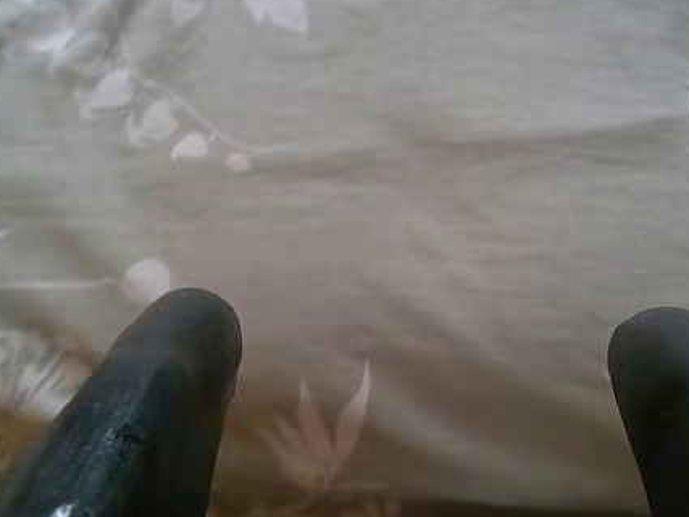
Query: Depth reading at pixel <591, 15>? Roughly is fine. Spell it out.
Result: thirty centimetres
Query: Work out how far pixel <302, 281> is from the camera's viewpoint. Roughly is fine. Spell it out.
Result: twenty-six centimetres
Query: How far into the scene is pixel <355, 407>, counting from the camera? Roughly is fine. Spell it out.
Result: twenty-six centimetres
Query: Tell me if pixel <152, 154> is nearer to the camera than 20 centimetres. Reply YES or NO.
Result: NO
